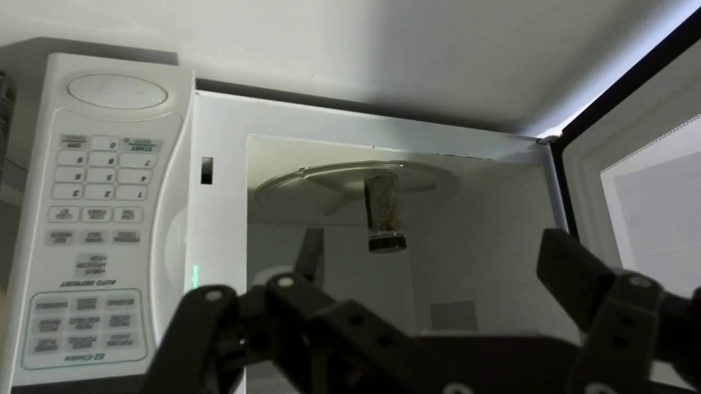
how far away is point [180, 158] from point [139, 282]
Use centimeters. It's about 9.1 centimeters.
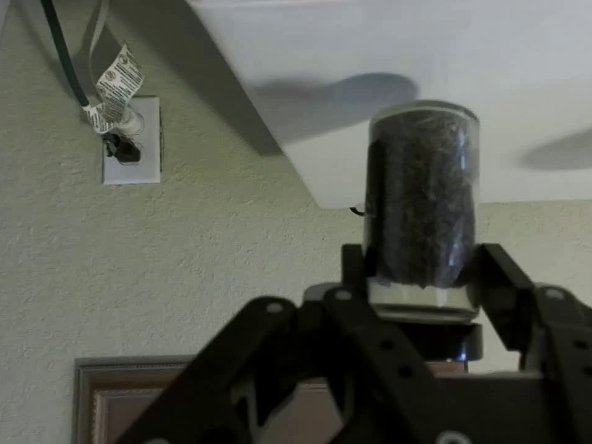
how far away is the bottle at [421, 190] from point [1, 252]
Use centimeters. It's about 56.6 centimeters.
